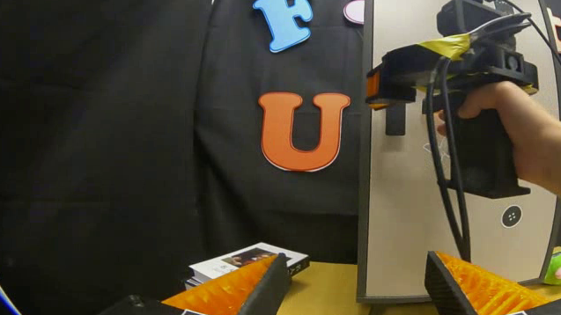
The Euclidean distance from pixel (418, 223) to the closed cabinet at (412, 237) measures 2.9 cm.
Along the camera's viewing axis, pixel (323, 311) is 57.2 cm out.
Pixel (418, 223) appears at a camera distance of 40.9 cm.
Pixel (173, 10) lies at a distance from pixel (333, 77) of about 65.3 cm.
